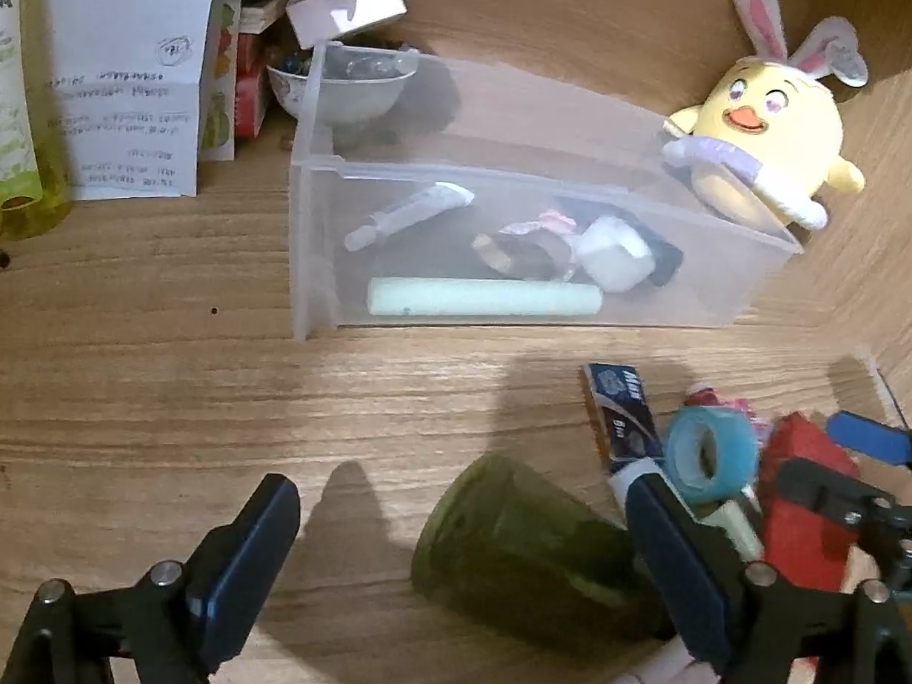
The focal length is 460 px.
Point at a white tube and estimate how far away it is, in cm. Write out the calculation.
Position in the image: (444, 197)
Edge pixels: (345, 238), (464, 188)
Apparent span = sqrt((464 - 345)**2 + (238 - 188)**2) = 129 px
Physical span ~ 4.1 cm
Depth = focal length * physical span / apparent span = 460 * 4.1 / 129 = 14.6 cm
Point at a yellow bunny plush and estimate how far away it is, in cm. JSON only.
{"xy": [768, 123], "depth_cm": 29.1}
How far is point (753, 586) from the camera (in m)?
0.062
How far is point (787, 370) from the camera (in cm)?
25.0
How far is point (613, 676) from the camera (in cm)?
11.6
